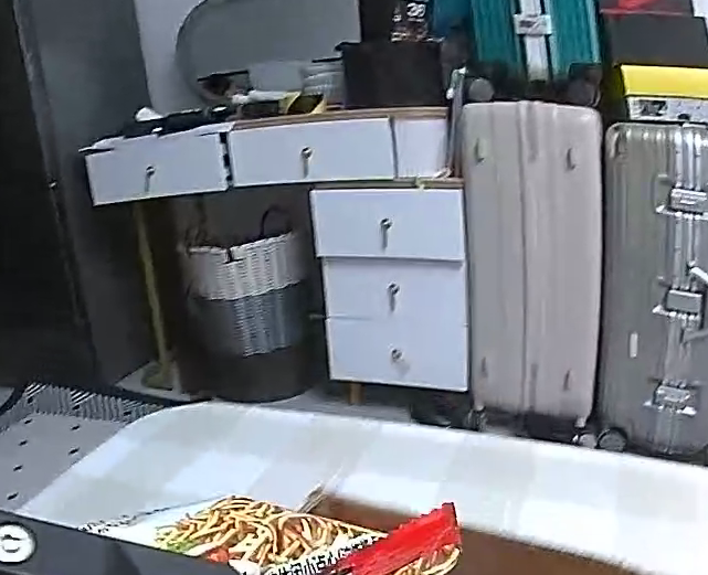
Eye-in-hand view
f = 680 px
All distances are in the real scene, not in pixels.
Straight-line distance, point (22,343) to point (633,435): 2.023m.
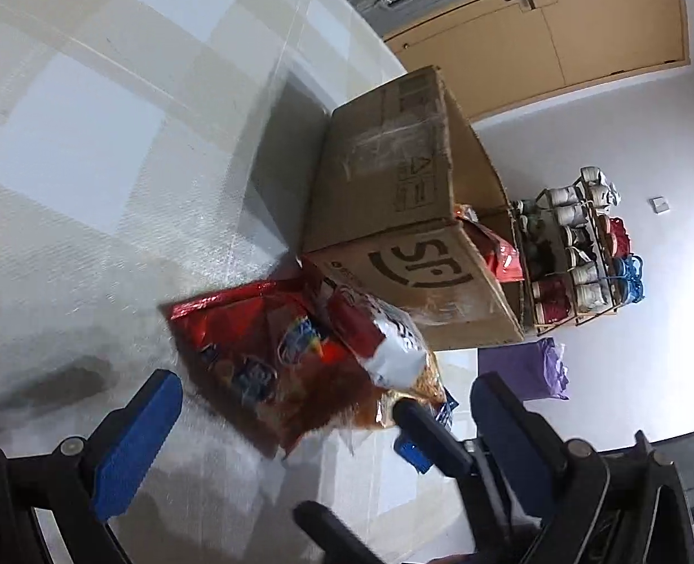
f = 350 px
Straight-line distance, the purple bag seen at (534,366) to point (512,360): 0.144m.
